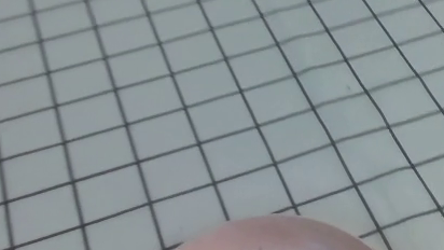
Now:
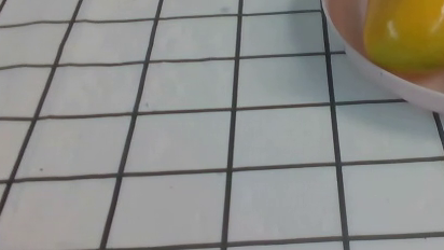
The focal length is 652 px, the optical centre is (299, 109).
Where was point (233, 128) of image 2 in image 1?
out of view
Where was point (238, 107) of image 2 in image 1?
out of view
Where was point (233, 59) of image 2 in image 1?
out of view
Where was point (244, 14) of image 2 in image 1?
out of view
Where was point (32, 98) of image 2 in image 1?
out of view
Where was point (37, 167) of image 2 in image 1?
out of view
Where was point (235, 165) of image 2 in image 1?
out of view
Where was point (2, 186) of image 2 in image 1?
out of view
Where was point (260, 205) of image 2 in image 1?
out of view
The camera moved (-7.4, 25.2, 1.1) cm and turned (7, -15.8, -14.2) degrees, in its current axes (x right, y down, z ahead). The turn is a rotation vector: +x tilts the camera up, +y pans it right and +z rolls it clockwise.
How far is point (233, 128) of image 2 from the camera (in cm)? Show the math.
Same point in image 1: out of view, so can't triangulate
Depth by eye ~ 30.9 cm
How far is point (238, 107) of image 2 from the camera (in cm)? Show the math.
Same point in image 1: out of view, so can't triangulate
Depth by eye ~ 32.0 cm
